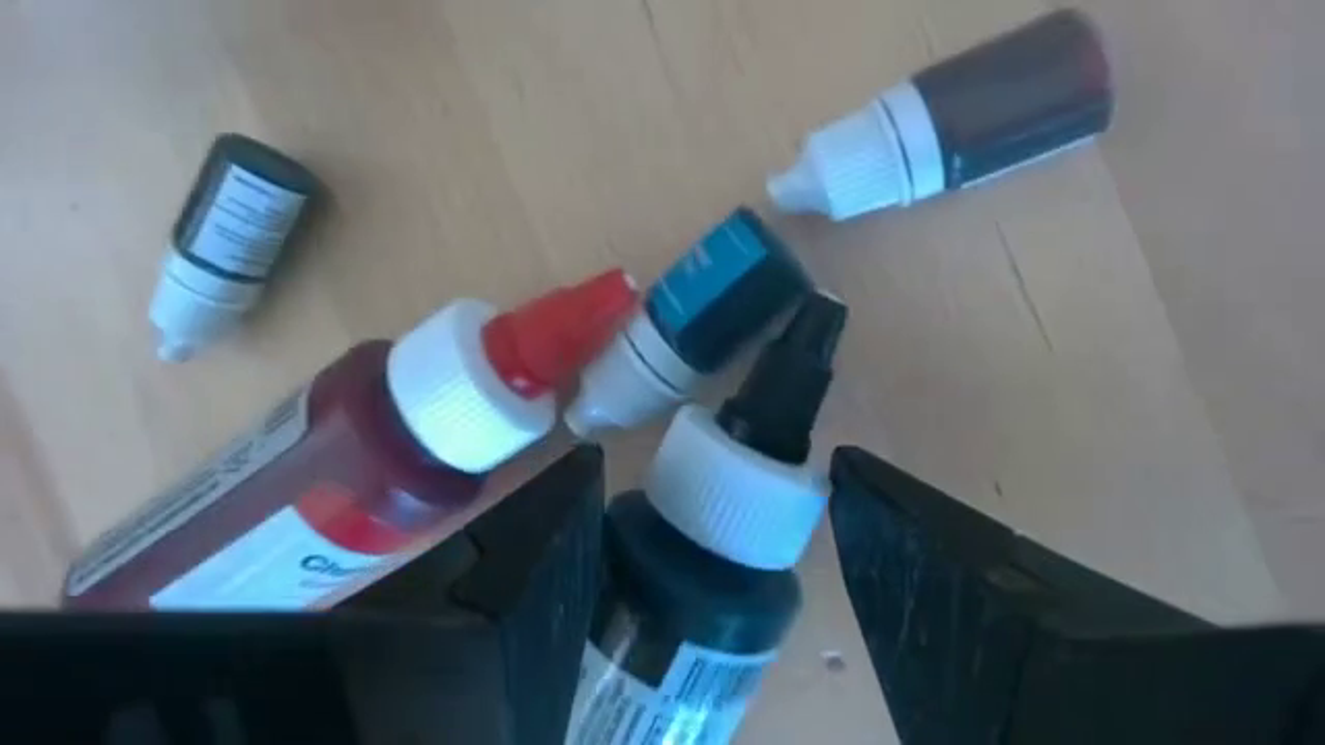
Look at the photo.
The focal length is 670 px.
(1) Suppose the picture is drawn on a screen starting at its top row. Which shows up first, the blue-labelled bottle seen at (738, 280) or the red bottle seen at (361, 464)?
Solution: The blue-labelled bottle
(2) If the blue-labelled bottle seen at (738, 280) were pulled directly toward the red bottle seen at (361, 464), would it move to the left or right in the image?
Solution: Left
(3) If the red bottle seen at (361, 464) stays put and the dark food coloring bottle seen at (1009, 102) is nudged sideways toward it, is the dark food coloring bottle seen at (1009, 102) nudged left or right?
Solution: Left
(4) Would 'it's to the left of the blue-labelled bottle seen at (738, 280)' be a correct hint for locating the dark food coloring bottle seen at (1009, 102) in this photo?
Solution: No
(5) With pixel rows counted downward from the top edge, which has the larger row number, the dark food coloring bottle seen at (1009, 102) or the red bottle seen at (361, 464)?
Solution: The red bottle
